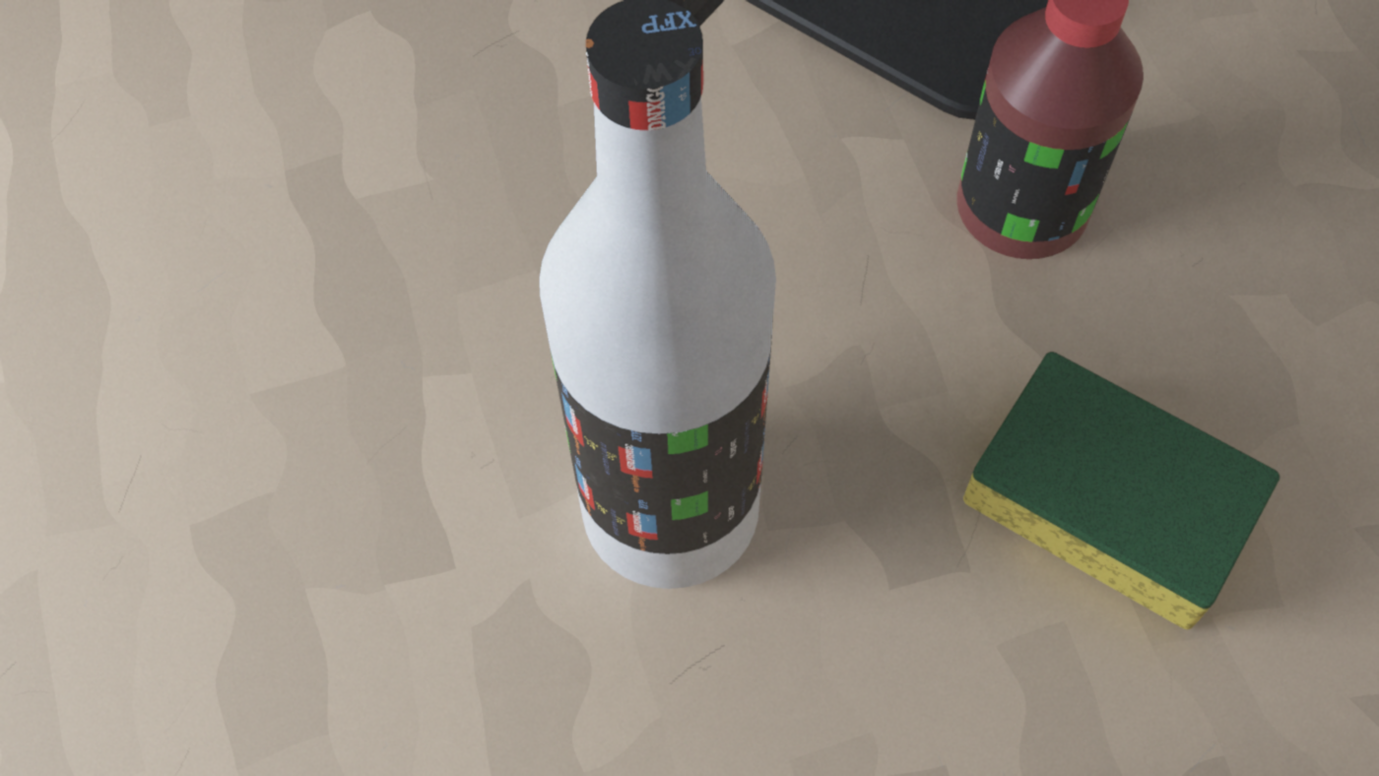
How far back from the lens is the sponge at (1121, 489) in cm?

62.2 cm from the camera.

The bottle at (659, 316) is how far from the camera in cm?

Roughly 45.7 cm.

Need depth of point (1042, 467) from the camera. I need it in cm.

I'd estimate 62.7 cm.

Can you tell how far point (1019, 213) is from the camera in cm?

68.0 cm, roughly.

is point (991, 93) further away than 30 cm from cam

yes

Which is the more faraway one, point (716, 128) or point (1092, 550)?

Point (716, 128) is more distant.

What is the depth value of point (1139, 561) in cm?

Looks like 60.7 cm.

